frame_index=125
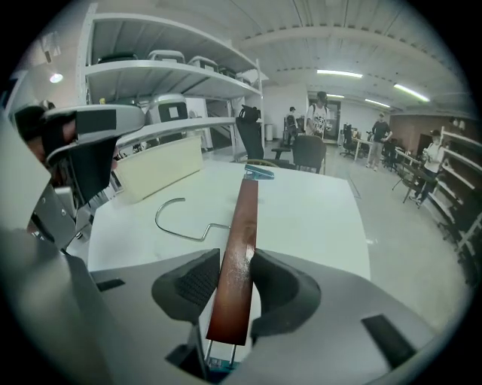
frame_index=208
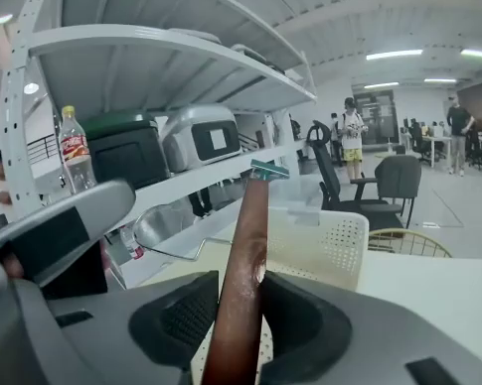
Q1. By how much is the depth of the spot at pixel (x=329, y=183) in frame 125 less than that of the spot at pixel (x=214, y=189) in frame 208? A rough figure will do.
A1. 342 cm

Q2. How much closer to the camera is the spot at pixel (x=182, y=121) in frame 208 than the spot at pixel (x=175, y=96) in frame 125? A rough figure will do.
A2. 12 cm

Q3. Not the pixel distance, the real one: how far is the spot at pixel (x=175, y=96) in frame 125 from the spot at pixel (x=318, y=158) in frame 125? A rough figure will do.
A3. 163 cm

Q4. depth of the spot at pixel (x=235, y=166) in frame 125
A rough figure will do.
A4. 48 cm

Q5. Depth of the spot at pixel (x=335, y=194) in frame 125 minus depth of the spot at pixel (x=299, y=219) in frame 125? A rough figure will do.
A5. 5 cm

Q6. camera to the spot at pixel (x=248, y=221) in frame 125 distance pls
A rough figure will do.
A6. 13 cm

